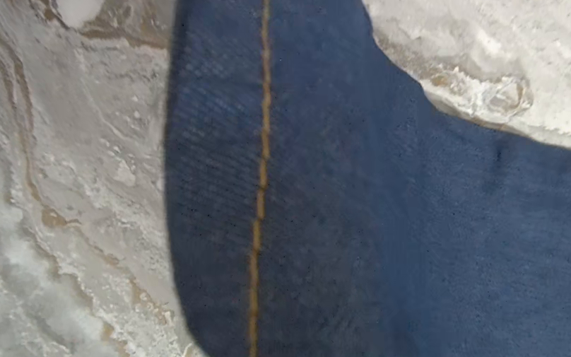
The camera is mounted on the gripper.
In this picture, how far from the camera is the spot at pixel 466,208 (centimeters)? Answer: Approximately 22.3 cm.
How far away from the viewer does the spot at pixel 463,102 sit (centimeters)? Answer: Approximately 23.4 cm.
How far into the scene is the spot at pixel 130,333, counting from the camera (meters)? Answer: Approximately 0.226 m.
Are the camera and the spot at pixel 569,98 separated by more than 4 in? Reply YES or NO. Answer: YES.
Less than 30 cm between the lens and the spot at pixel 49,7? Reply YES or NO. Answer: YES.
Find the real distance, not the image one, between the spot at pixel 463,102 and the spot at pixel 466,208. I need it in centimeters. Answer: Approximately 5.2 cm.
